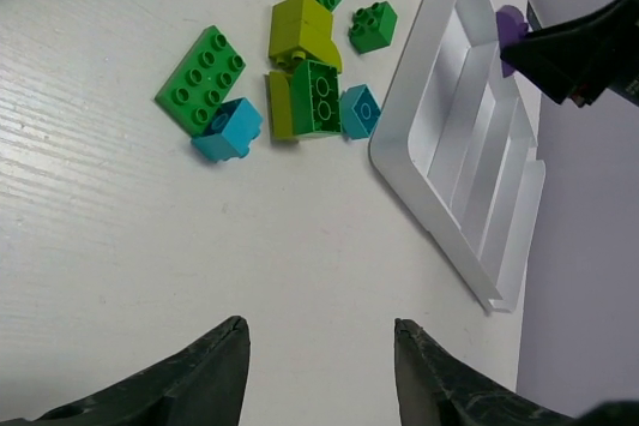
Question: Were the green brick at x=315, y=103 swapped with the green lego at x=206, y=73, would the green brick at x=315, y=103 move toward the left side of the frame?
Answer: yes

Question: Were the green lego at x=206, y=73 and the green brick at x=315, y=103 swapped, would the camera then see the green brick at x=315, y=103 to the right or left of the green lego at x=206, y=73?
Answer: left

